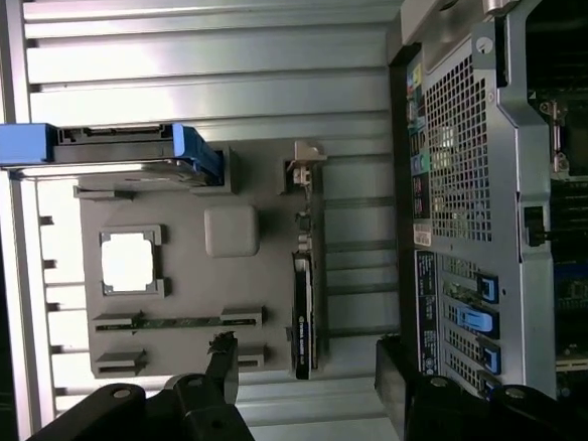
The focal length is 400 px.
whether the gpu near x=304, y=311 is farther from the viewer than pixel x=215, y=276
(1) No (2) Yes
(1) No
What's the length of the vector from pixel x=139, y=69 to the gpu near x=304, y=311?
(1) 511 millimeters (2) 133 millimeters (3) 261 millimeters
(3) 261 millimeters
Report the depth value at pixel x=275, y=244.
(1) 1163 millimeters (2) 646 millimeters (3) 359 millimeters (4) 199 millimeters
(3) 359 millimeters
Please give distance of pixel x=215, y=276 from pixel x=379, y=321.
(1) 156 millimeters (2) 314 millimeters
(1) 156 millimeters
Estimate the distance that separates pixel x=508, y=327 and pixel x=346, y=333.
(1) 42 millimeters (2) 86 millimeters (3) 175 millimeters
(3) 175 millimeters
